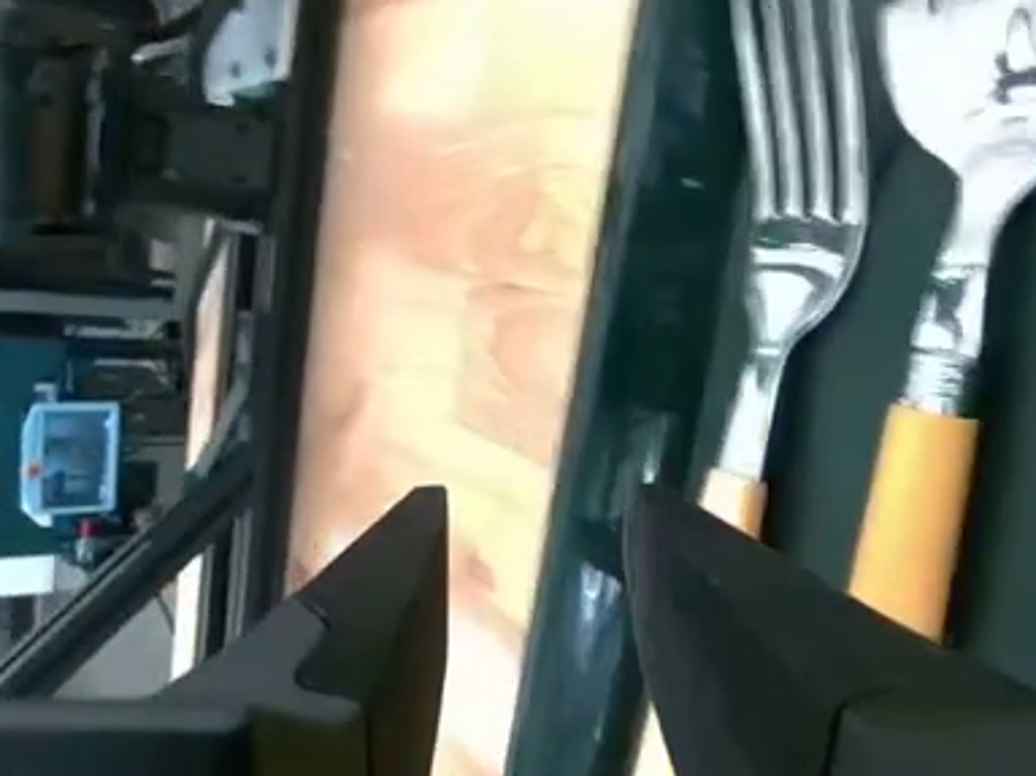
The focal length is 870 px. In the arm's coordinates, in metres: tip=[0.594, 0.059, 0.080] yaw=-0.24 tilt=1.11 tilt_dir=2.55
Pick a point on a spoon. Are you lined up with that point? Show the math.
Spoon: at (985, 123)
Spot straight below the gripper: (871, 476)
Gap right in the image ≈ 0.015 m
Gap up in the image ≈ 0.054 m
Image right, in the arm's axes = (cos(yaw), sin(yaw)) = (cos(-0.24), sin(-0.24)) = (0.971, -0.238)
Image up, in the arm's axes = (-sin(yaw), cos(yaw)) = (0.238, 0.971)
Move = gap right * image right + gap up * image up = 0.015 * (0.971, -0.238) + 0.054 * (0.238, 0.971) = (0.027, 0.049) m
Goal = tip + move = (0.594, 0.059) + (0.027, 0.049) = (0.621, 0.108) m
Distance to move = sqrt(0.027^2 + 0.049^2) = 0.056 m
Lined up (within 0.02 m)? 0.056 >= 0.02, so no
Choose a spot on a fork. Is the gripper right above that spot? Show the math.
Fork: at (788, 201)
Spot straight below the gripper: (871, 476)
Gap right in the image ≈ -0.021 m
Gap up in the image ≈ 0.046 m
Image right, in the arm's axes = (cos(yaw), sin(yaw)) = (cos(-0.24), sin(-0.24)) = (0.971, -0.238)
Image up, in the arm's axes = (-sin(yaw), cos(yaw)) = (0.238, 0.971)
Move = gap right * image right + gap up * image up = -0.021 * (0.971, -0.238) + 0.046 * (0.238, 0.971) = (-0.009, 0.050) m
Goal = tip + move = (0.594, 0.059) + (-0.009, 0.050) = (0.585, 0.109) m
Distance to move = sqrt((-0.009)^2 + 0.050^2) = 0.051 m
Lined up (within 0.02 m)? 0.051 >= 0.02, so no
